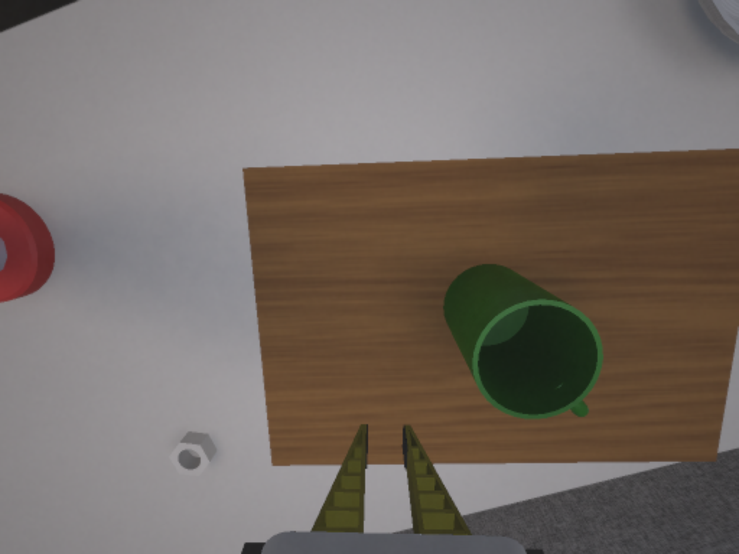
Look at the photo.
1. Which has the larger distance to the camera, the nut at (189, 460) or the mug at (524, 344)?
The nut
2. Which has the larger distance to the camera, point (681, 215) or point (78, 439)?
Point (78, 439)
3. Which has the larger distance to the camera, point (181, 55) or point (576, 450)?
Point (576, 450)
